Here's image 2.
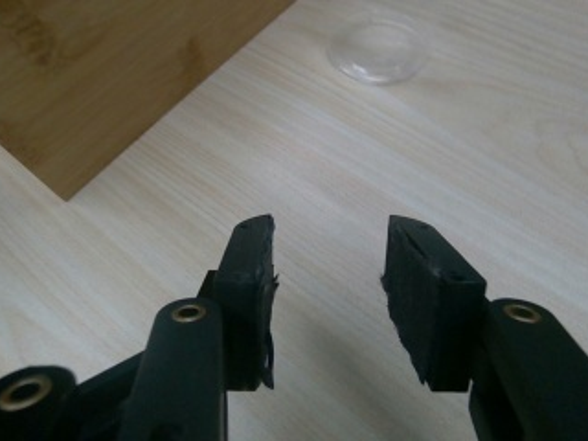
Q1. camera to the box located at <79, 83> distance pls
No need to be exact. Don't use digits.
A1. Six inches.

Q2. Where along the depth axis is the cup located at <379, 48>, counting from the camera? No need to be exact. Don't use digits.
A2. Eight inches.

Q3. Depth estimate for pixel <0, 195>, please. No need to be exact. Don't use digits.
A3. Seven inches.

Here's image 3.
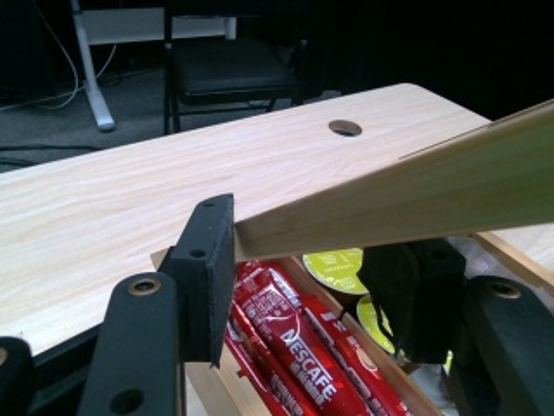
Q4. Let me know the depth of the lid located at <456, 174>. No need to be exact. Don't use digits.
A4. Two inches.

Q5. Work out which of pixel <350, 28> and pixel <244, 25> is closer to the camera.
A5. Pixel <350, 28>.

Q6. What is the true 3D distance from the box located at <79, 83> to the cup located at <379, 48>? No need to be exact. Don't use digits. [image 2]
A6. Five inches.

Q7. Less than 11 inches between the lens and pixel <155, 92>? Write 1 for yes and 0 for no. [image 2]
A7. 1

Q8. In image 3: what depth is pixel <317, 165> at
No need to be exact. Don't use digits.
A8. Eighteen inches.

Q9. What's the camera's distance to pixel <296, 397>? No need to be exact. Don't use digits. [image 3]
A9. Seven inches.

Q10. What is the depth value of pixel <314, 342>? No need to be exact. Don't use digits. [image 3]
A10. Eight inches.

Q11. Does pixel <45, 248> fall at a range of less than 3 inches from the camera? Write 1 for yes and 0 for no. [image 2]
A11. 0

